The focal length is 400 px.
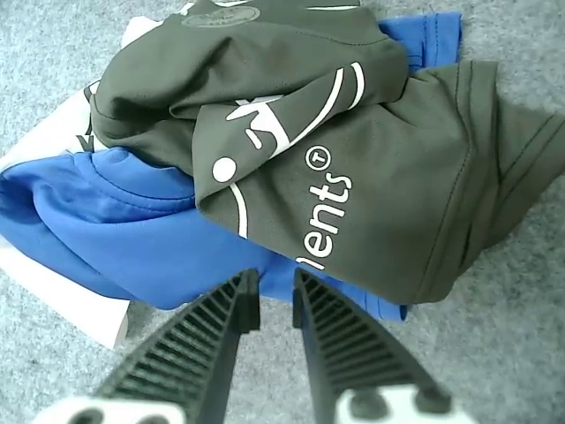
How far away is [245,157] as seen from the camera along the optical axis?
169 millimetres

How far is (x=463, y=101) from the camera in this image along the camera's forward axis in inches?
8.03

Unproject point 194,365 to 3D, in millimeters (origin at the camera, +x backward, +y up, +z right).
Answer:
(-89, -34, -19)

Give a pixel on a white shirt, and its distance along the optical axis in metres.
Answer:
(44,146), 0.201 metres

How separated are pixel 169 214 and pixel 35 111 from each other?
0.226 m

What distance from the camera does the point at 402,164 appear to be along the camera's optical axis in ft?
0.623

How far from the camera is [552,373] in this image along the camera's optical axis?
7.79 inches

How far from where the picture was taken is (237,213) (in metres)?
0.178

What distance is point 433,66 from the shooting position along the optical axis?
0.745 ft

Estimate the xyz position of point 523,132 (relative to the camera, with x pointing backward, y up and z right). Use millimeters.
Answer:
(-201, 40, 122)

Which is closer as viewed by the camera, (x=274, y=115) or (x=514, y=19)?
(x=274, y=115)

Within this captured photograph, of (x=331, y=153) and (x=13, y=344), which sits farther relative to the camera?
(x=13, y=344)

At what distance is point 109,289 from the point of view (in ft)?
0.661

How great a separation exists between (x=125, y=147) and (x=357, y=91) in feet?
0.358

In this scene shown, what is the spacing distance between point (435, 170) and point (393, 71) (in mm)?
52

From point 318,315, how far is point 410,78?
144mm

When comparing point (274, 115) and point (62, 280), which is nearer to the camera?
point (274, 115)

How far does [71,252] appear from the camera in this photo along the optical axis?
198 millimetres
